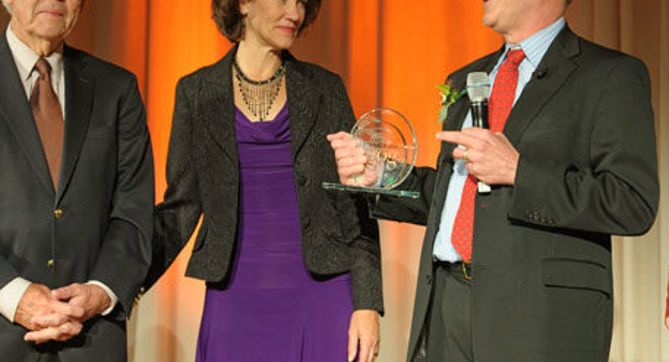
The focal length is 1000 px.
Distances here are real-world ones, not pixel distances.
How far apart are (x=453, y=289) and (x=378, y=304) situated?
445 millimetres

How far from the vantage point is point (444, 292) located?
2491 millimetres

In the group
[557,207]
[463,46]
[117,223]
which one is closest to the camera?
[557,207]

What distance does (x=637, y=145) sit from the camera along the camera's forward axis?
2.31m

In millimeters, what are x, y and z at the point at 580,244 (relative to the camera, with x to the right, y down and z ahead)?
(579, 148, 2339)

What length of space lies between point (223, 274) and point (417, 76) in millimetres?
2186

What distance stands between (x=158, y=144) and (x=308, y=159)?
2.31 meters

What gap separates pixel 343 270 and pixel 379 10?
7.38 feet

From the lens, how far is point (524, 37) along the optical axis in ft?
8.52

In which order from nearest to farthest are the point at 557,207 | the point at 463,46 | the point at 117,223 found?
1. the point at 557,207
2. the point at 117,223
3. the point at 463,46

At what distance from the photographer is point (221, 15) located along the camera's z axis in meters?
3.11

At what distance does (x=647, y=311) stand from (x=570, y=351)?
2218mm

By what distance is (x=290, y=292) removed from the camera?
2.91 metres

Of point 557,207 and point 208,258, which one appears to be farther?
point 208,258

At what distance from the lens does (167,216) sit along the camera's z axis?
2962mm

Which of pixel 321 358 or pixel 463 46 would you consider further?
pixel 463 46

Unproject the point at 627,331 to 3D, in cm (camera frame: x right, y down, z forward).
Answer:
(128, 66, 435)

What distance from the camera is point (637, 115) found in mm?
2343

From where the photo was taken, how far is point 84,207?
258cm

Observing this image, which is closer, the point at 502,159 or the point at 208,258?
the point at 502,159

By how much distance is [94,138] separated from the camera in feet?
8.67

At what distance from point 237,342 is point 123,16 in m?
2.66

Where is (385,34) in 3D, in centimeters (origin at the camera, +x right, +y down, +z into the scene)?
(25, -71, 483)
